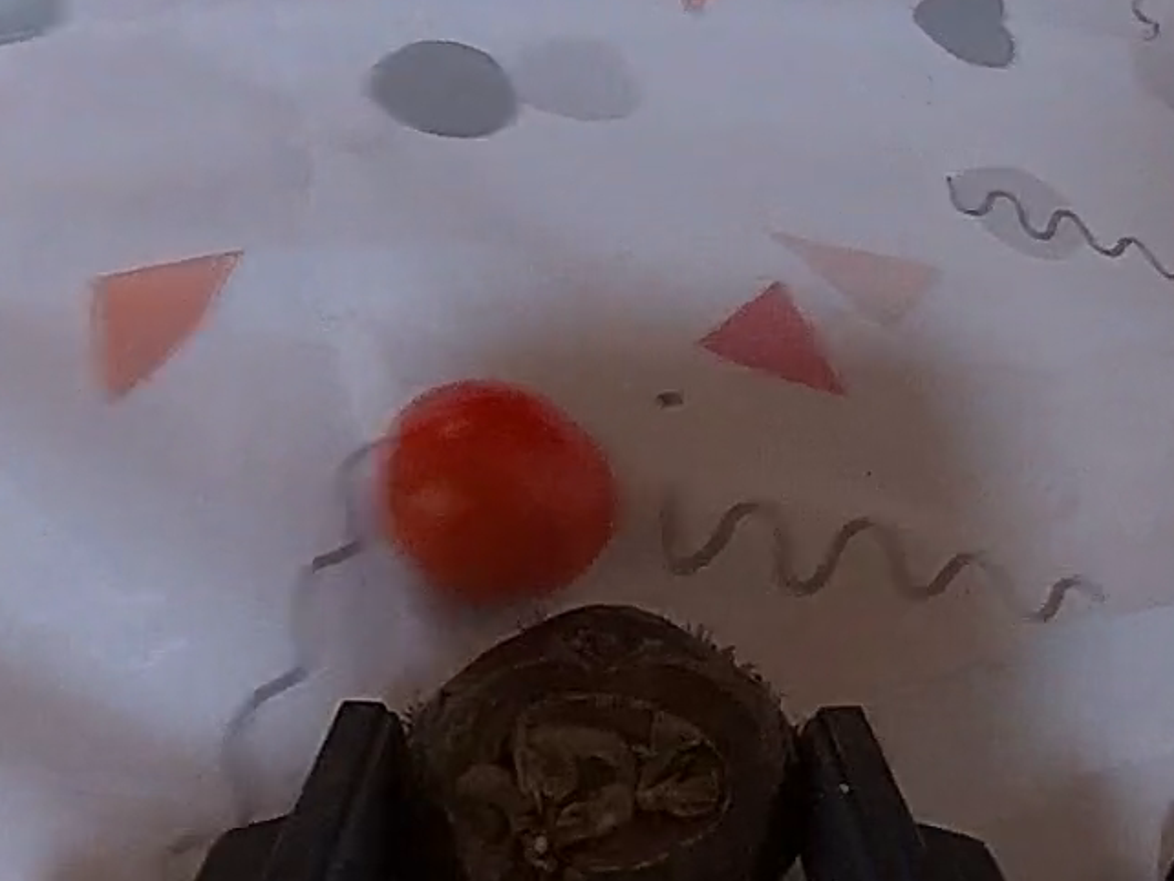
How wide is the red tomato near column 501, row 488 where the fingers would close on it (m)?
0.031 m

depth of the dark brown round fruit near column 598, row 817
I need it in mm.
101 mm

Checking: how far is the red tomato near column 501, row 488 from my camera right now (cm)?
13.6 cm

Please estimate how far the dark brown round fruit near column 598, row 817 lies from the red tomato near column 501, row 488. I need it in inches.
1.9 in

